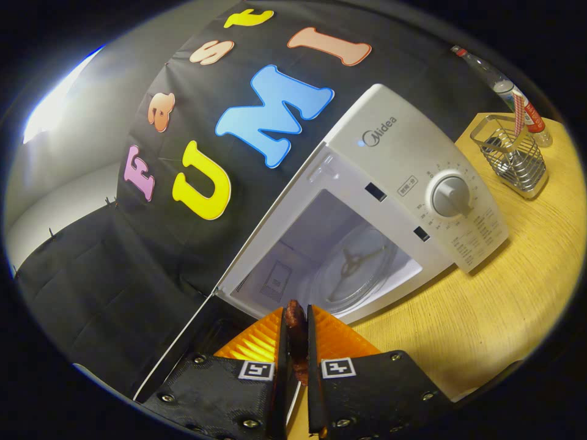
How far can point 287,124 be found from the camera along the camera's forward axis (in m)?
0.553

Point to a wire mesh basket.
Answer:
[511,159]

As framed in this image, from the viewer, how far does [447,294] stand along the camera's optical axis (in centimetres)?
18.1

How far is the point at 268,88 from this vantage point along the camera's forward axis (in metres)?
0.518

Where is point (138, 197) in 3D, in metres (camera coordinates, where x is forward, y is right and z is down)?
(0.903, -0.899, -0.164)

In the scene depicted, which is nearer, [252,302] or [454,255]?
[454,255]

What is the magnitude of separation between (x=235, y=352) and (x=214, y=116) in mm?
788

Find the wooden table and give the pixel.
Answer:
(487, 318)

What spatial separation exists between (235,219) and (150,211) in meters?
0.581

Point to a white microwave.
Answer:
(414, 159)

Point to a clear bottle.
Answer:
(502,86)

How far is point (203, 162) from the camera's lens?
2.270 ft

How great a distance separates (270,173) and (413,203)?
54.3 centimetres

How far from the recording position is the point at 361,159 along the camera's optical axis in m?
0.139

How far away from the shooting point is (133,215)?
3.176ft

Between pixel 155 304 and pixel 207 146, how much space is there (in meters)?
0.891

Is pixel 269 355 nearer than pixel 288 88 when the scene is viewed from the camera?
Yes

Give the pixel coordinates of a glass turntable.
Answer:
(353, 266)

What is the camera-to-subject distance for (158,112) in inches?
26.51

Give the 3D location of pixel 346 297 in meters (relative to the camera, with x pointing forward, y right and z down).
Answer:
(0.315, 0.092, 0.155)

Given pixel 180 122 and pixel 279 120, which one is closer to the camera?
pixel 279 120

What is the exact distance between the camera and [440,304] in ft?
0.587
